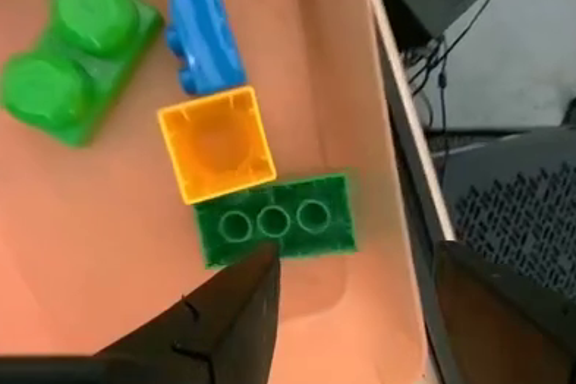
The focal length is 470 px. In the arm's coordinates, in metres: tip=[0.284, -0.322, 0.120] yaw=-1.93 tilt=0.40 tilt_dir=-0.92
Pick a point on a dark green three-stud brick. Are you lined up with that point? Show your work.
Dark green three-stud brick: pixel (276, 219)
Going straight down, the gripper lands at: (290, 218)
Error right in the image: about -0.005 m
Error up in the image: about -0.001 m
Image right, in the arm's axes = (cos(yaw), sin(yaw)) = (cos(-1.93), sin(-1.93)) = (-0.352, -0.936)
Image up, in the arm's axes = (-sin(yaw), cos(yaw)) = (0.936, -0.352)
Move = error right * image right + error up * image up = -0.005 * (-0.352, -0.936) + (-0.001) * (0.936, -0.352) = (0.001, 0.005) m
Goal = tip + move = (0.284, -0.322) + (0.001, 0.005) = (0.285, -0.317) m
Length of the move = sqrt(0.001^2 + 0.005^2) = 0.005 m
Lined up (within 0.02 m)? 0.005 < 0.02, so yes
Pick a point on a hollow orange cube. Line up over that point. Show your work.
Hollow orange cube: pixel (217, 144)
Going straight down, the gripper lands at: (290, 218)
Error right in the image: about -0.029 m
Error up in the image: about 0.030 m
Image right, in the arm's axes = (cos(yaw), sin(yaw)) = (cos(-1.93), sin(-1.93)) = (-0.352, -0.936)
Image up, in the arm's axes = (-sin(yaw), cos(yaw)) = (0.936, -0.352)
Move = error right * image right + error up * image up = -0.029 * (-0.352, -0.936) + 0.030 * (0.936, -0.352) = (0.038, 0.017) m
Goal = tip + move = (0.284, -0.322) + (0.038, 0.017) = (0.322, -0.305) m
Length of the move = sqrt(0.038^2 + 0.017^2) = 0.042 m
Lined up to begin with (within 0.02 m)? 0.042 >= 0.02, so no
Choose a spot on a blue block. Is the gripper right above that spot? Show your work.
Blue block: pixel (205, 25)
Going straight down, the gripper lands at: (290, 218)
Error right in the image: about -0.034 m
Error up in the image: about 0.071 m
Image right, in the arm's axes = (cos(yaw), sin(yaw)) = (cos(-1.93), sin(-1.93)) = (-0.352, -0.936)
Image up, in the arm's axes = (-sin(yaw), cos(yaw)) = (0.936, -0.352)
Move = error right * image right + error up * image up = -0.034 * (-0.352, -0.936) + 0.071 * (0.936, -0.352) = (0.078, 0.007) m
Goal = tip + move = (0.284, -0.322) + (0.078, 0.007) = (0.362, -0.315) m
Length of the move = sqrt(0.078^2 + 0.007^2) = 0.078 m
Lined up (within 0.02 m)? 0.078 >= 0.02, so no
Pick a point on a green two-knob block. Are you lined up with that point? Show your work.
Green two-knob block: pixel (72, 56)
Going straight down, the gripper lands at: (290, 218)
Error right in the image: about -0.080 m
Error up in the image: about 0.061 m
Image right, in the arm's axes = (cos(yaw), sin(yaw)) = (cos(-1.93), sin(-1.93)) = (-0.352, -0.936)
Image up, in the arm's axes = (-sin(yaw), cos(yaw)) = (0.936, -0.352)
Move = error right * image right + error up * image up = -0.080 * (-0.352, -0.936) + 0.061 * (0.936, -0.352) = (0.085, 0.053) m
Goal = tip + move = (0.284, -0.322) + (0.085, 0.053) = (0.369, -0.269) m
Length of the move = sqrt(0.085^2 + 0.053^2) = 0.100 m
Lined up (within 0.02 m)? 0.100 >= 0.02, so no
